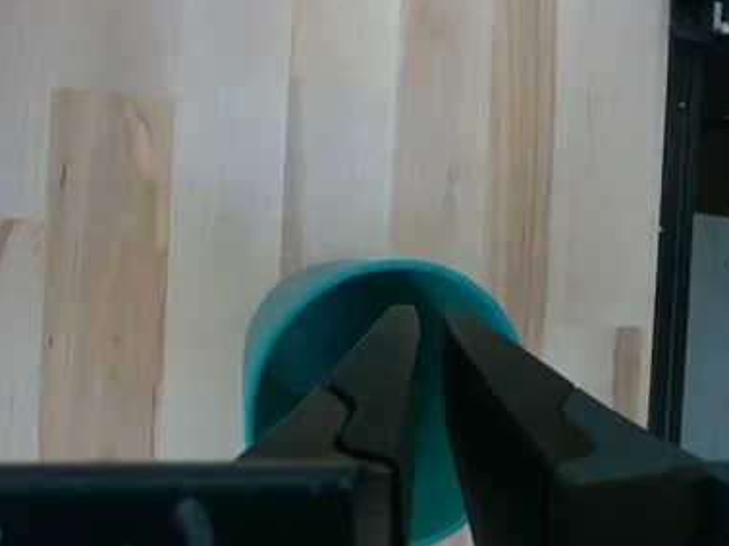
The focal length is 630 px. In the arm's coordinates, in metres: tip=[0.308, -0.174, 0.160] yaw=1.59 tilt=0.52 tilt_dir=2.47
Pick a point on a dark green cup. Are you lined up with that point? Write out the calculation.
Dark green cup: at (438, 469)
Where the gripper would land: (277, 287)
Gap right in the image: about 0.034 m
Gap up in the image: about -0.051 m
Image right, in the arm's axes = (cos(yaw), sin(yaw)) = (cos(1.59), sin(1.59)) = (-0.019, 1.000)
Image up, in the arm's axes = (-sin(yaw), cos(yaw)) = (-1.000, -0.019)
Move = gap right * image right + gap up * image up = 0.034 * (-0.019, 1.000) + (-0.051) * (-1.000, -0.019) = (0.050, 0.035) m
Target = tip + move = (0.308, -0.174) + (0.050, 0.035) = (0.358, -0.139) m
Length of the move = sqrt(0.050^2 + 0.035^2) = 0.061 m
Lined up (within 0.02 m)? 0.061 >= 0.02, so no
